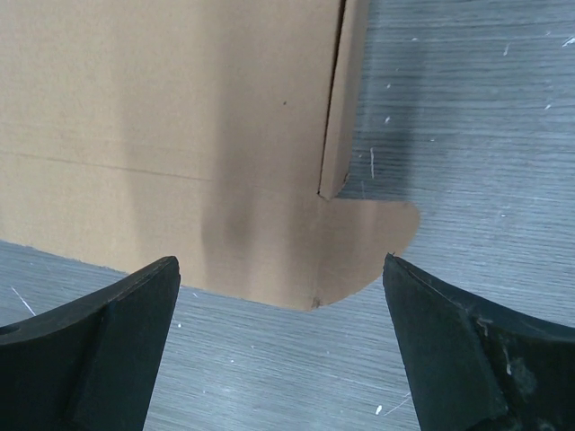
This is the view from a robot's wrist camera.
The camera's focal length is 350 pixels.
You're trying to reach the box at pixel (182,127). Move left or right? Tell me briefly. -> The box at pixel (182,127) lies to the gripper's left.
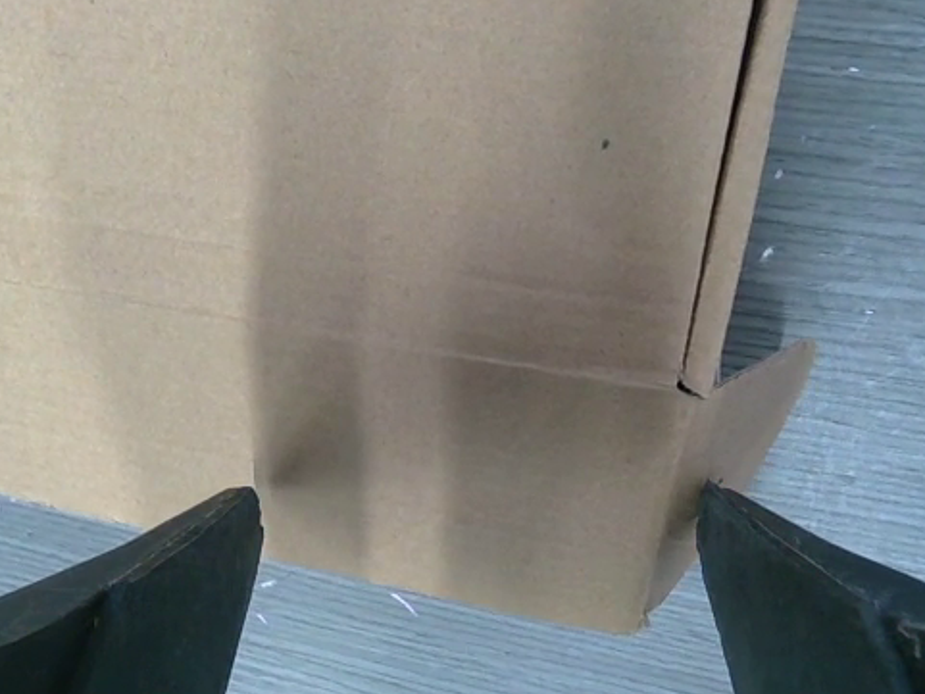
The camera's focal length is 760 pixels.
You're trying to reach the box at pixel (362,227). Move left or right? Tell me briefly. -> The box at pixel (362,227) lies to the gripper's left.
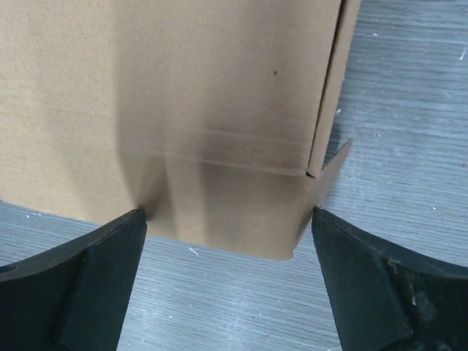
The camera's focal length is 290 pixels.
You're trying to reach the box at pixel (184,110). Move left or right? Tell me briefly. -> The box at pixel (184,110) lies to the gripper's left.
